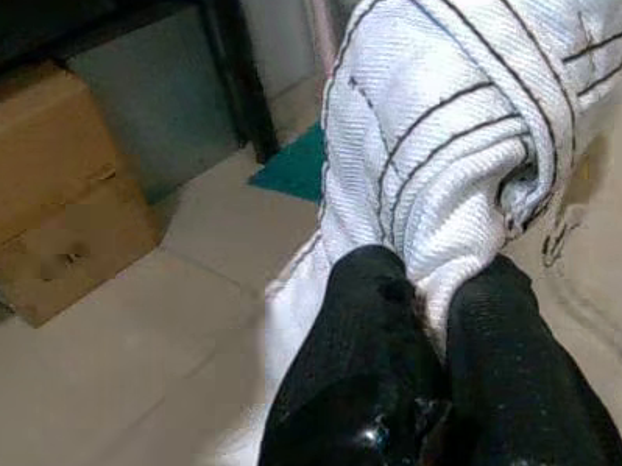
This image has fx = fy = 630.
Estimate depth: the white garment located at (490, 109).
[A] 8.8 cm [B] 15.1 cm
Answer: A
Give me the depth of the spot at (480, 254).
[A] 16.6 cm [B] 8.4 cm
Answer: B
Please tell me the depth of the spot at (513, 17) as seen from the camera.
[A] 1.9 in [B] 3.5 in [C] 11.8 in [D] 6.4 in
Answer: B
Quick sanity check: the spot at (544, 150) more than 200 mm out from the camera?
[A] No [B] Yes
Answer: A
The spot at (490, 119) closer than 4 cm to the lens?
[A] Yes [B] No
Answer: B
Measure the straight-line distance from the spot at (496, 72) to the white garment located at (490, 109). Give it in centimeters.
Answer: 0.6 cm
